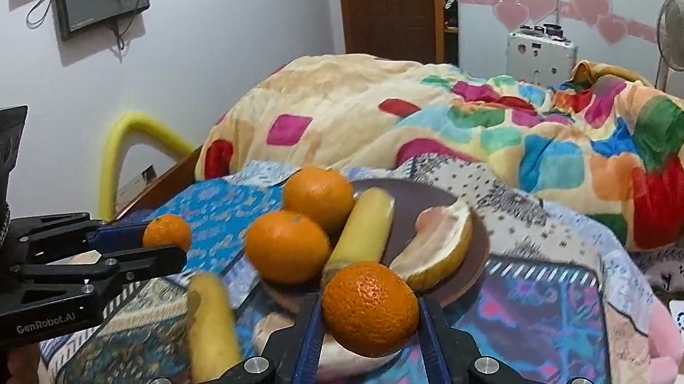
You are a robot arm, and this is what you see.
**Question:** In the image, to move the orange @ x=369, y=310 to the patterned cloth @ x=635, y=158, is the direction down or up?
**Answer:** up

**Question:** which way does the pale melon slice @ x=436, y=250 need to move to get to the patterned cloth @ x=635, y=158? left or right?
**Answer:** right

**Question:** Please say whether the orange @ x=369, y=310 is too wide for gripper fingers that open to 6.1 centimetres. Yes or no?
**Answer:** no

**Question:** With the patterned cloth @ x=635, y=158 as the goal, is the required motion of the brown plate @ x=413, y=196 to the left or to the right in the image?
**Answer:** right

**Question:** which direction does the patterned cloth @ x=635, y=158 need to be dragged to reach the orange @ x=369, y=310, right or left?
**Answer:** left

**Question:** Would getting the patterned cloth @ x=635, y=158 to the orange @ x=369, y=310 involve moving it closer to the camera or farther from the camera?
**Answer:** closer

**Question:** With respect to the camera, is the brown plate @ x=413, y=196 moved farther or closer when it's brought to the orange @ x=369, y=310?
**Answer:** closer

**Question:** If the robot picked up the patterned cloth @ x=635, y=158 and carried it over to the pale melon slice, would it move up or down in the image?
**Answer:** down

